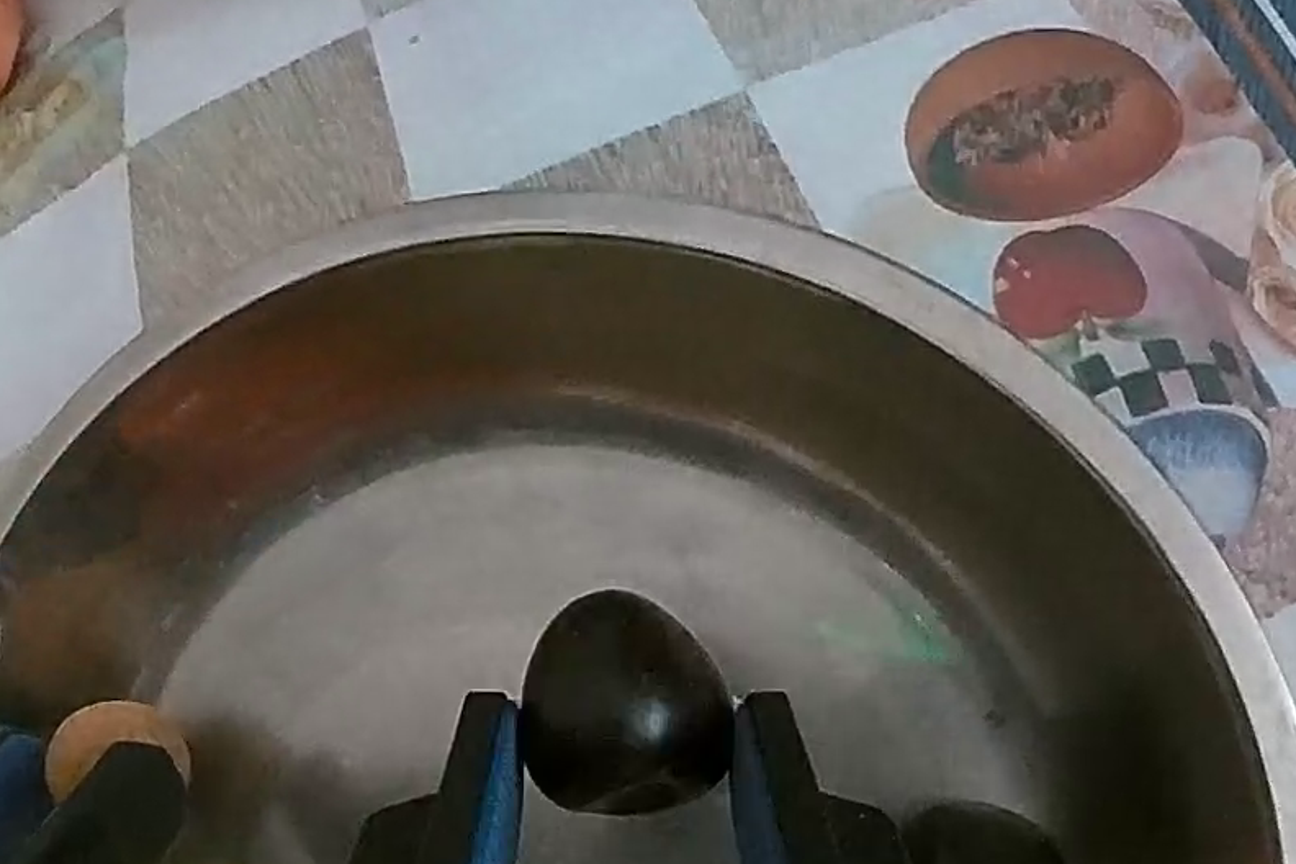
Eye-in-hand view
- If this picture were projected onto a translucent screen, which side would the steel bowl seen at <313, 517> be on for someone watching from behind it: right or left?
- Right.
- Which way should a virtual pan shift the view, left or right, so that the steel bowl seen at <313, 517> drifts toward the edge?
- Right.
